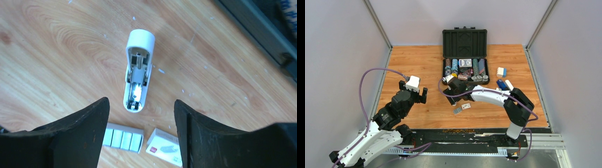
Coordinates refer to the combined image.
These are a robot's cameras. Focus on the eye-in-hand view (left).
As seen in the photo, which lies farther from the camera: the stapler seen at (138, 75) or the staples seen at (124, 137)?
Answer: staples
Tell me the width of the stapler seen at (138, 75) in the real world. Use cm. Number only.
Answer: 2.7
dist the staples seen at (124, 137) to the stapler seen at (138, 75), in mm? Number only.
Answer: 88
